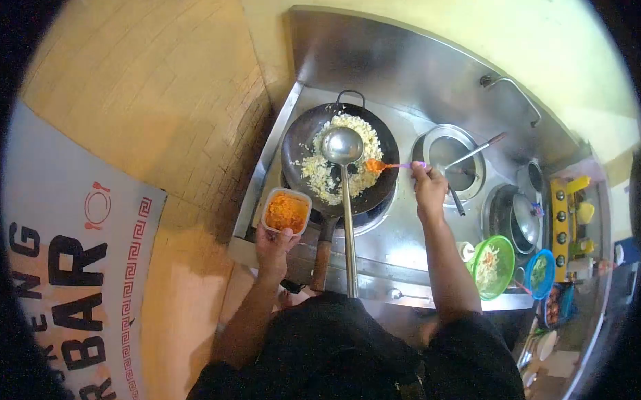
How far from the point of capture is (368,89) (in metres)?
0.787

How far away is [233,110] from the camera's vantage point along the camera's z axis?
0.786 metres

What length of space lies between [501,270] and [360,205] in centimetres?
62.0

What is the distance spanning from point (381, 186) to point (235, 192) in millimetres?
754

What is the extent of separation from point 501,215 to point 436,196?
567 millimetres

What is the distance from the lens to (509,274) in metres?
0.506

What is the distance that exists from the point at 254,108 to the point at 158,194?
62.7 centimetres

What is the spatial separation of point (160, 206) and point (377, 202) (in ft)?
2.249

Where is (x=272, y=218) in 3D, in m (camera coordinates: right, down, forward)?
(-0.108, 0.042, 0.465)

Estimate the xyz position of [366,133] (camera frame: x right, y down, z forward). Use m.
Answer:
(0.149, -0.217, 0.653)

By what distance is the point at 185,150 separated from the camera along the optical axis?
1.923ft

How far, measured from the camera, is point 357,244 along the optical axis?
26.77 inches

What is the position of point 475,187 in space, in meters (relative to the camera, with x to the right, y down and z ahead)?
(0.578, -0.044, 0.635)

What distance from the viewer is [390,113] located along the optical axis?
78.9cm

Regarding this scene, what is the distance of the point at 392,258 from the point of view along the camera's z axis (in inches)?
25.72

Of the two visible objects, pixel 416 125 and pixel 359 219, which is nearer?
pixel 359 219

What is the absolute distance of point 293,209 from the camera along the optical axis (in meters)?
0.484

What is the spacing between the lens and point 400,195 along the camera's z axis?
0.685 metres

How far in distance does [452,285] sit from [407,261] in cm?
32.5
